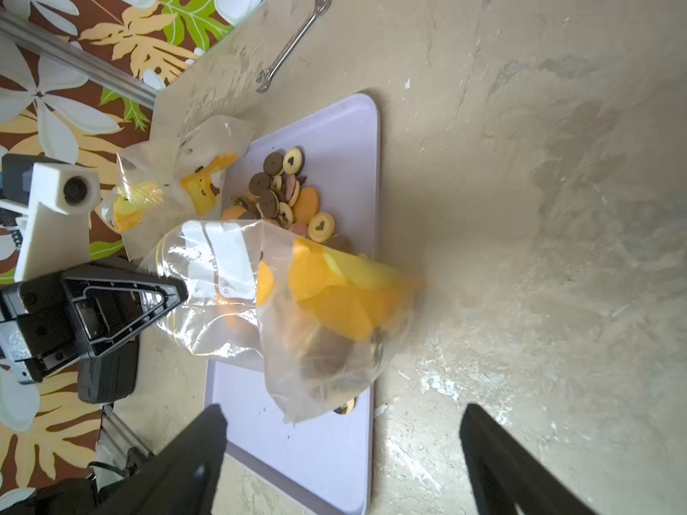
**Question:** How far do the fingertips need to slide left or right to match up with the ziploc bag at (x=296, y=310)?
Options: right 26 mm | left 26 mm
**Answer:** left 26 mm

**Question:** What's the horizontal offset of the wrench from the tool tip in this view?
Options: right 120 mm | left 120 mm
**Answer:** left 120 mm

**Question:** From where the fingers are now, what move reaches the tray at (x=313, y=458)? Give all three directions.
Options: left 29 mm, then up 209 mm, then forward 112 mm | right 29 mm, then up 209 mm, then forward 112 mm | right 29 mm, then down 209 mm, then forward 112 mm | left 29 mm, then down 209 mm, then forward 112 mm
**Answer:** left 29 mm, then down 209 mm, then forward 112 mm

**Question:** Teleop check — nudging the hand 600 mm forward, would it still be short of the wrench?
Options: Yes | No
**Answer:** No

**Question:** Please report the distance between the lens and the ziploc bag at (x=296, y=310).
Options: 161 mm | 101 mm
**Answer:** 161 mm

